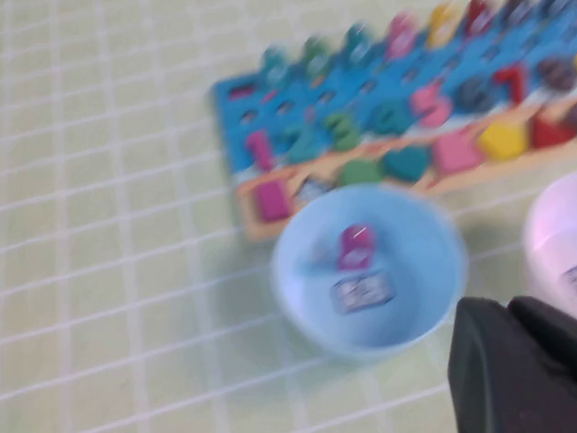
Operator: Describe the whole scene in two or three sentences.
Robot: A light blue bowl holding a few small objects sits on a pale surface marked with a grid of lines. Behind it is a wooden puzzle board with colorful numbers, shapes and pegs. Part of a pale pink container is at the right edge, and a dark gripper reaches in from the lower right.
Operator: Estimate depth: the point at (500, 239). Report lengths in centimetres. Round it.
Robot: 41 cm.
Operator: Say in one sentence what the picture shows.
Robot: The picture shows a blurry view of a light blue bowl with small items in it, next to a colorful children's number and shape puzzle.
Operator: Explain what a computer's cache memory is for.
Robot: Cache memory keeps frequently used data close to the processor so it can be reached faster.
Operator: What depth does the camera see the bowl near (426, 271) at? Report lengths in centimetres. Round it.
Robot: 39 cm.
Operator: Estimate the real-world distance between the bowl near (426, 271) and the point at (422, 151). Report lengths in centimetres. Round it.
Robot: 11 cm.
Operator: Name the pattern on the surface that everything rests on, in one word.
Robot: Grid
